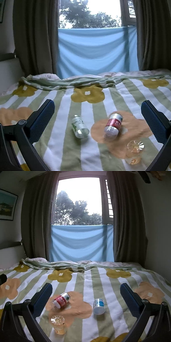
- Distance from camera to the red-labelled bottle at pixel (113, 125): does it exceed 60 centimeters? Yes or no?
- no
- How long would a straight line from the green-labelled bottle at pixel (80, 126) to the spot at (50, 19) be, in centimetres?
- 109.4 centimeters
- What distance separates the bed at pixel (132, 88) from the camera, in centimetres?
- 70.7 centimeters
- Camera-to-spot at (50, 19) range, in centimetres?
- 93.3 centimeters
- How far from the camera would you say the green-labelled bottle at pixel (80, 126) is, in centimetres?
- 40.8 centimeters
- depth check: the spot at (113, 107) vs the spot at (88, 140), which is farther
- the spot at (113, 107)
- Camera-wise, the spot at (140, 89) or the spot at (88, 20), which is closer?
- the spot at (140, 89)
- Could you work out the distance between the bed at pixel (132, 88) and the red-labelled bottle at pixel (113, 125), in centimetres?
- 41.7 centimeters
